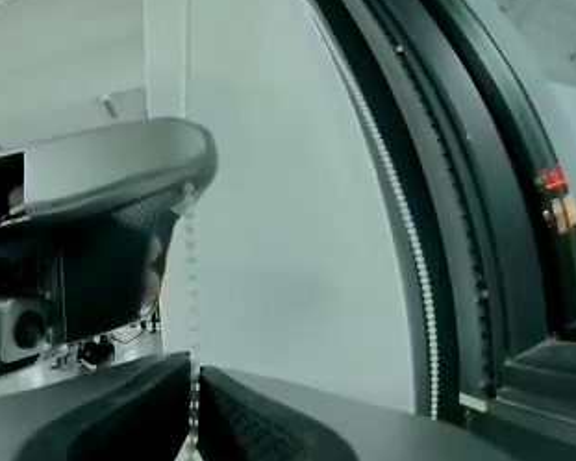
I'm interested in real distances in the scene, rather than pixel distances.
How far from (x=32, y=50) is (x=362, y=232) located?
6.926 ft

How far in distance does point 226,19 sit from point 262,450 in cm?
44.7

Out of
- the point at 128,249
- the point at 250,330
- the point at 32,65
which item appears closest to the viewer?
the point at 128,249

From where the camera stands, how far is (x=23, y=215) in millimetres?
74

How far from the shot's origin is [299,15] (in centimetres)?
35.6

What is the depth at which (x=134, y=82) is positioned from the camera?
1448 mm

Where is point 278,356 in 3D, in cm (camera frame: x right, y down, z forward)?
(-0.4, 12.0, 25.9)

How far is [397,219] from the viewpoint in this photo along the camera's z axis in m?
0.296

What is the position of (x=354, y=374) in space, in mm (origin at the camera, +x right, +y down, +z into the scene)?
(71, 140, 269)

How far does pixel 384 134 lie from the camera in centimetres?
30.2

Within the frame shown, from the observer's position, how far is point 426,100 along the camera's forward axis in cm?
26.6

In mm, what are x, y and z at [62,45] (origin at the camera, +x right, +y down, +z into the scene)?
(-1301, -1194, 1151)

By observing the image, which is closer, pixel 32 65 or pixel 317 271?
pixel 317 271

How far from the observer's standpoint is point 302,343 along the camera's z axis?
266 mm

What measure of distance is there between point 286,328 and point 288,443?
0.666 feet

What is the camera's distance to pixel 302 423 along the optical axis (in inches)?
2.80

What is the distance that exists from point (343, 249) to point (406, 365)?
0.450 ft

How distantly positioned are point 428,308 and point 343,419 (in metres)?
0.234

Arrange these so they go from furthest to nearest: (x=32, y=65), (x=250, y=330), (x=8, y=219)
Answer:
1. (x=32, y=65)
2. (x=250, y=330)
3. (x=8, y=219)

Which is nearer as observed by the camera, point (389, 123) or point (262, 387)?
point (262, 387)

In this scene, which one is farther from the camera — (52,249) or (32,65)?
(32,65)

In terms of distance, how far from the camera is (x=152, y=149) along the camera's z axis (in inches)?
3.70

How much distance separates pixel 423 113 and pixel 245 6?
0.944ft
